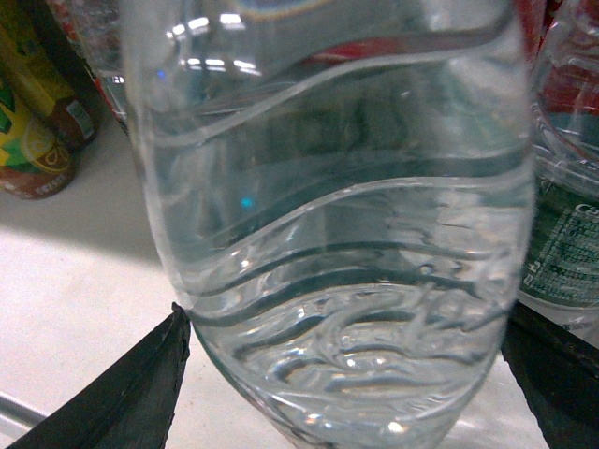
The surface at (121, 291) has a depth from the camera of 263 mm.
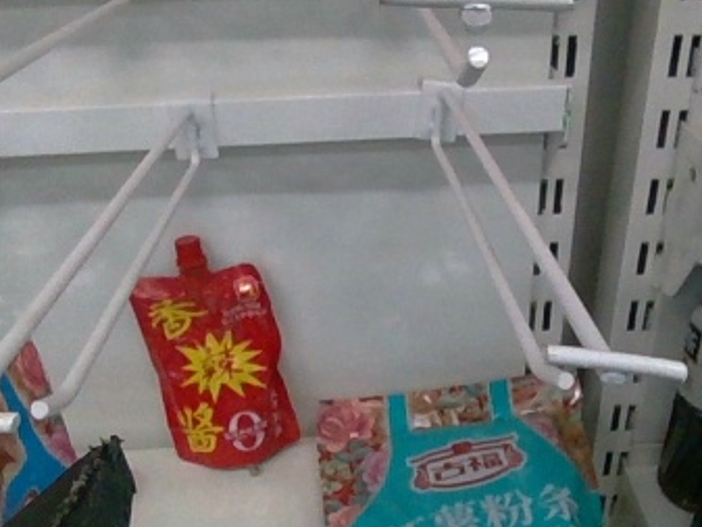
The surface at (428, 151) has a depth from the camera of 545 mm.
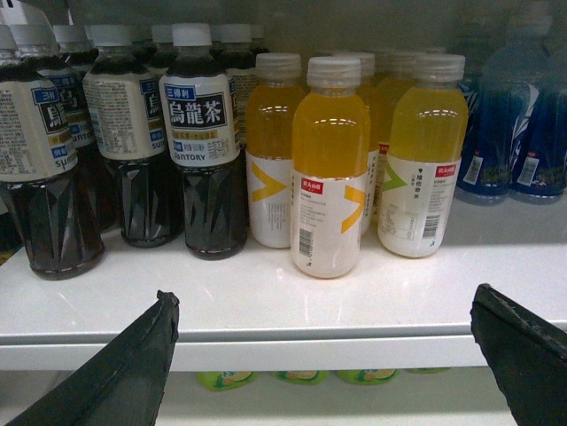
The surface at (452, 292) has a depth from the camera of 317 mm.
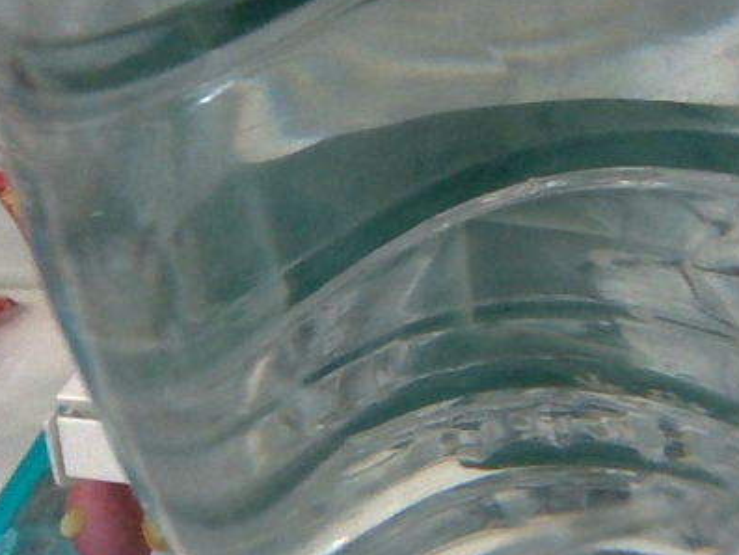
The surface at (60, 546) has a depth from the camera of 520 mm.
